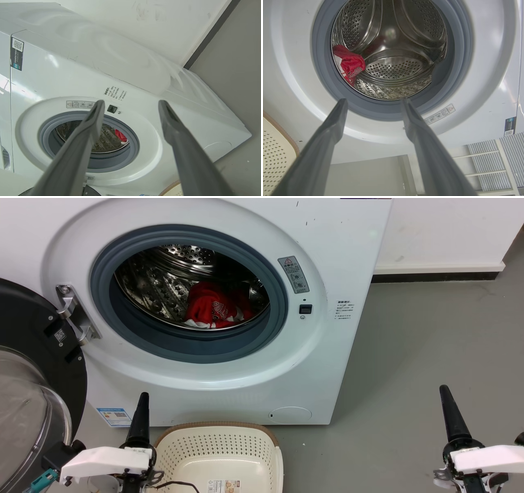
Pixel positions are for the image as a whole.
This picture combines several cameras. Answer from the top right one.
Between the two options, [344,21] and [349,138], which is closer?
[349,138]

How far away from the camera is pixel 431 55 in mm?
662

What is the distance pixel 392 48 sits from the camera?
645 mm

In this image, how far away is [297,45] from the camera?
0.894 ft

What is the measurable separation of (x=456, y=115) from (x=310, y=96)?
398mm

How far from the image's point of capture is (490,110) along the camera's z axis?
0.336m

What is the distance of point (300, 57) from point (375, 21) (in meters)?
0.399

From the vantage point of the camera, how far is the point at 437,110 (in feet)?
1.195

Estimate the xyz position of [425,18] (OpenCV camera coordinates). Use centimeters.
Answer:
(13.2, -32.6, 55.6)

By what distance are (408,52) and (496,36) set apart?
430mm

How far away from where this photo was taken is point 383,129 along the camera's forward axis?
0.413 metres

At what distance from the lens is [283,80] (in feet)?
0.995

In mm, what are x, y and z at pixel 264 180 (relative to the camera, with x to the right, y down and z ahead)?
(-383, 249, 344)

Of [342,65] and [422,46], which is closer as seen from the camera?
[342,65]

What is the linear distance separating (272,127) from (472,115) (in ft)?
1.720

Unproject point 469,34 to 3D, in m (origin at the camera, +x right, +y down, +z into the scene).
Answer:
(0.143, -0.119, 0.262)

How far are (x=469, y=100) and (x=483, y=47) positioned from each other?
4.91 inches

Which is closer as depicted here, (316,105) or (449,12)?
(449,12)

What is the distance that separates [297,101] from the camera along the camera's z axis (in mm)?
340

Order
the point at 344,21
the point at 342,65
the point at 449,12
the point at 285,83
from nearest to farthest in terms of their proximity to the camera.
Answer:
1. the point at 449,12
2. the point at 285,83
3. the point at 342,65
4. the point at 344,21

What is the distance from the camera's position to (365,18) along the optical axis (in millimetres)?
576

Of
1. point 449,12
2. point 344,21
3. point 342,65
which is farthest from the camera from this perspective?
point 344,21

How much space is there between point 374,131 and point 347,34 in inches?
19.02
